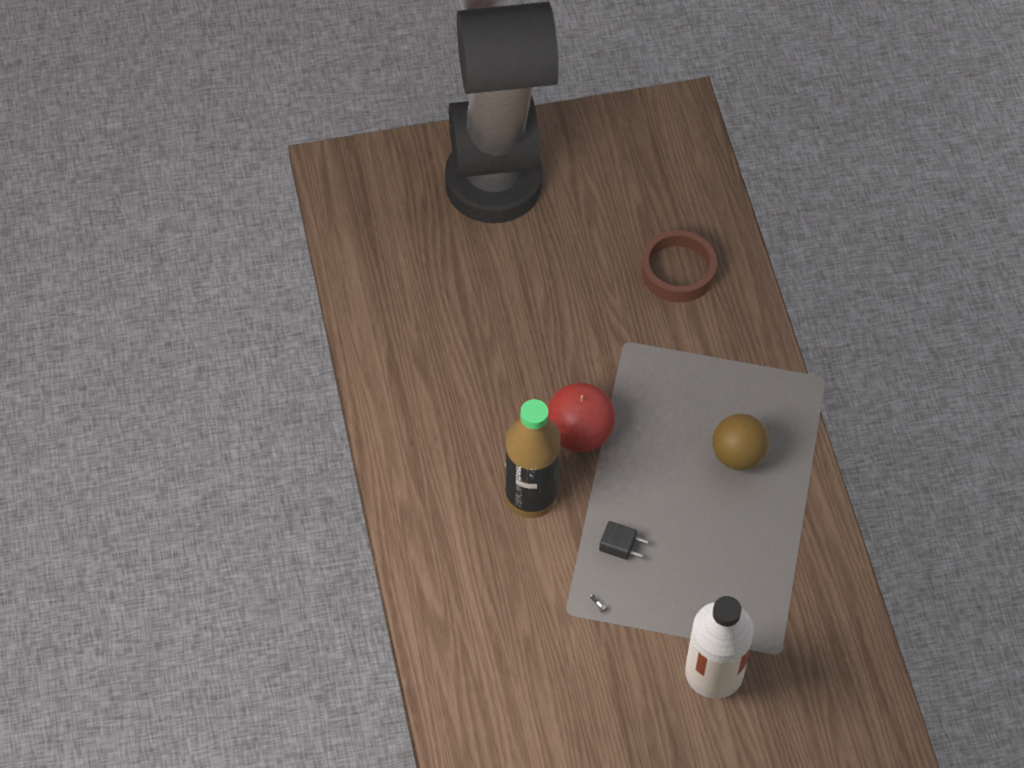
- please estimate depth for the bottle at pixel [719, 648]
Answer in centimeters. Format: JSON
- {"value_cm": 248}
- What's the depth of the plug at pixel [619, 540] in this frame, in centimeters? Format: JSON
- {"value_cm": 265}
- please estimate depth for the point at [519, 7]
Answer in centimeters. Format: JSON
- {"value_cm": 254}
